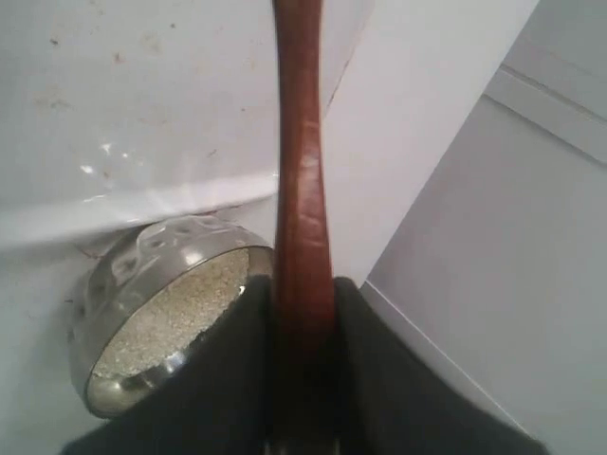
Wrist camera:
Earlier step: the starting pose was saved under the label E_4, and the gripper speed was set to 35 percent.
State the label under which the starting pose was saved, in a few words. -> Label E_4
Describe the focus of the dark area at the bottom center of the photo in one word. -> Blurry
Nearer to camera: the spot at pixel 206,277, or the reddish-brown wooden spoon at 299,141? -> the reddish-brown wooden spoon at 299,141
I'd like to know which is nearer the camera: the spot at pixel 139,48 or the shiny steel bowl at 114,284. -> the spot at pixel 139,48
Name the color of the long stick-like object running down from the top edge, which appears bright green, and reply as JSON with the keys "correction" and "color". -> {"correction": "The long object is not bright green.", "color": "reddish-brown"}
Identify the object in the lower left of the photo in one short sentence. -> It is a shiny, rounded metallic container lying on its side.
